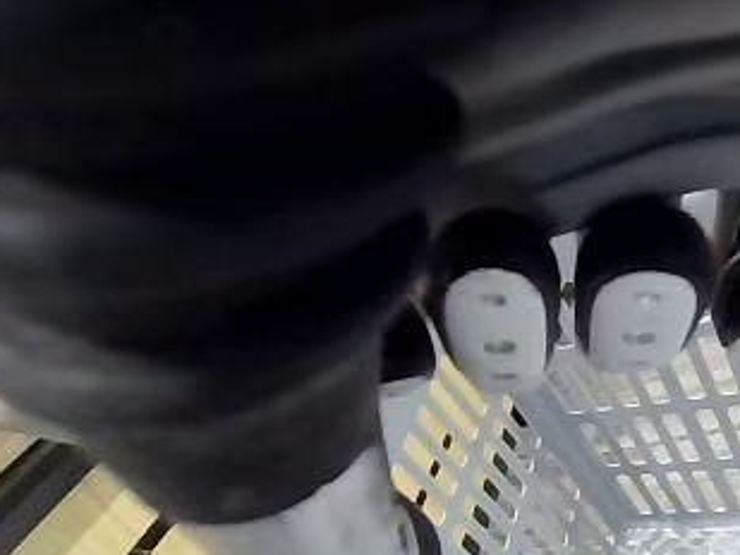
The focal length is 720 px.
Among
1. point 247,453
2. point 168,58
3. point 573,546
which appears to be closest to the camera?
point 168,58

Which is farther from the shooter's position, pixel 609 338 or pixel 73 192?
pixel 609 338

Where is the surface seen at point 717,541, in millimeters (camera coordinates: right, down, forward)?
(175, 132, 332)

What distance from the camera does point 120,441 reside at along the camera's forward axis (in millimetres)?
73

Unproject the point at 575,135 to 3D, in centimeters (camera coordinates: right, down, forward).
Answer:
(2.3, -1.6, 8.1)

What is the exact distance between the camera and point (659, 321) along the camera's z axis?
93mm

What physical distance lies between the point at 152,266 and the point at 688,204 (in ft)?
0.22

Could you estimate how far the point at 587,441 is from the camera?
1.089 ft

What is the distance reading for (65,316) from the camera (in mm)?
65

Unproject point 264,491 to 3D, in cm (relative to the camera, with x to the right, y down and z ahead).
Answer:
(-1.1, 2.3, 7.7)

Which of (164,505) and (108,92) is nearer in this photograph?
(108,92)

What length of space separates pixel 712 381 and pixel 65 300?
0.28 m

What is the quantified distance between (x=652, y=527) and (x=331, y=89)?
0.37 meters

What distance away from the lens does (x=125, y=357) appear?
6.7 centimetres

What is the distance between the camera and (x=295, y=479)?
7.8 cm

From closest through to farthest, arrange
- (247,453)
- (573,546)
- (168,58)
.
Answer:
(168,58), (247,453), (573,546)

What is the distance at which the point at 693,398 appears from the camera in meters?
0.29

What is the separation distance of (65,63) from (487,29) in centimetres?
3.4

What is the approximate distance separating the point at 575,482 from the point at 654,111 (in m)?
0.30

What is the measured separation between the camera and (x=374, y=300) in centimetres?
7.0

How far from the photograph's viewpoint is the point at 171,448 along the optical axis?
73 mm

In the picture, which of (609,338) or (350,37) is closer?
(350,37)

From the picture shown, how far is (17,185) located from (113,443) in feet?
0.09
